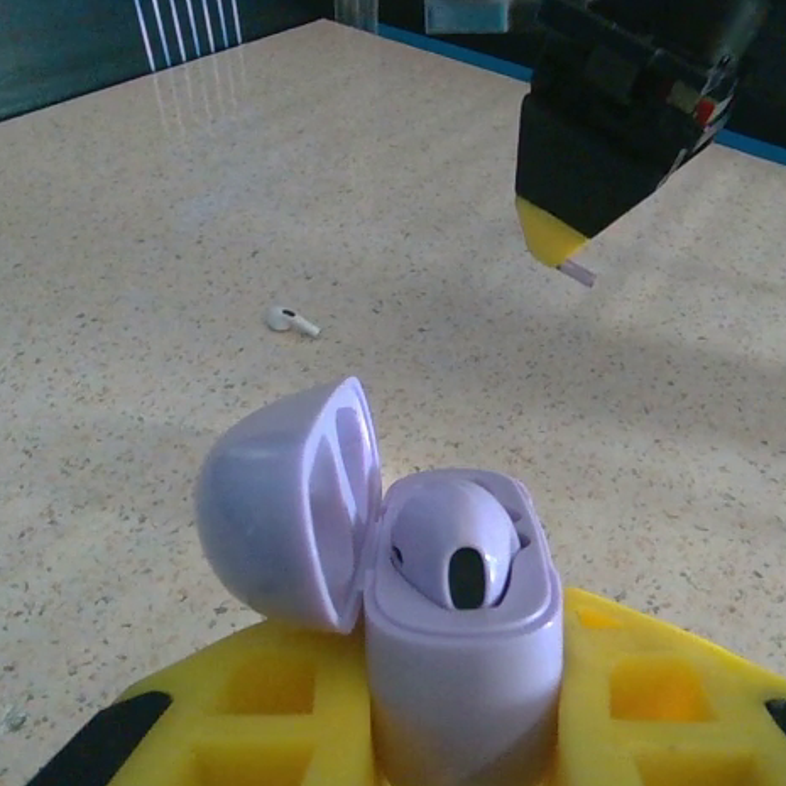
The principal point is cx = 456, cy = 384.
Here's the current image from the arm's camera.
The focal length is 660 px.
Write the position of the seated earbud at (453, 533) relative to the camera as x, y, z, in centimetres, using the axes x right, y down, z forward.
(0.0, 1.4, 6.4)
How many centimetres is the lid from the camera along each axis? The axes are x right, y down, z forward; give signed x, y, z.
(-1.5, 0.9, 5.9)
